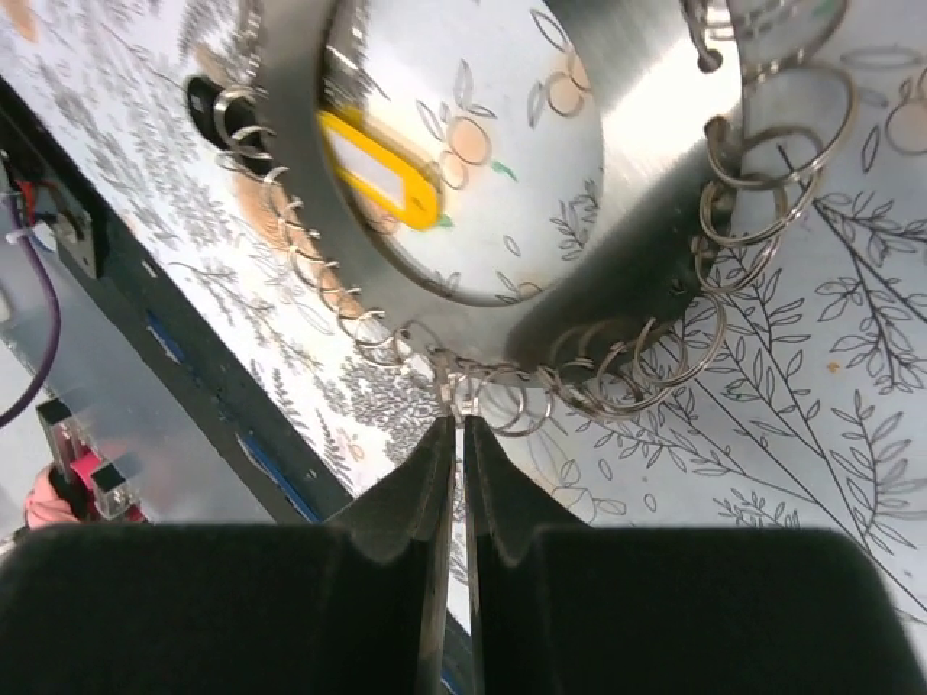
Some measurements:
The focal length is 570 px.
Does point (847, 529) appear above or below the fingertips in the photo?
Below
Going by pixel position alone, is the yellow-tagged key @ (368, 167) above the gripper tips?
Yes
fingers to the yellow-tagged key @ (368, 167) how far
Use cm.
Around 8.2 centimetres
